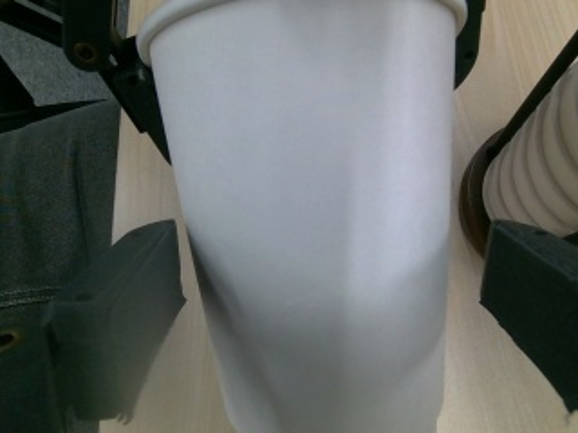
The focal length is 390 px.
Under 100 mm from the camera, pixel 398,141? Yes.
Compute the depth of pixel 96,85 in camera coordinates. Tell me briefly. Looking through the camera, pixel 96,85 is about 1052 mm away.
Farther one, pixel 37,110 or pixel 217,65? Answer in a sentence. As for pixel 37,110 and pixel 217,65, the farther away is pixel 37,110.
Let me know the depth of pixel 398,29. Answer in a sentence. The distance between the camera and pixel 398,29 comes out to 74 mm.
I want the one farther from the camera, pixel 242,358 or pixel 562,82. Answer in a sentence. Between pixel 562,82 and pixel 242,358, the one that lies farther from the camera is pixel 562,82.
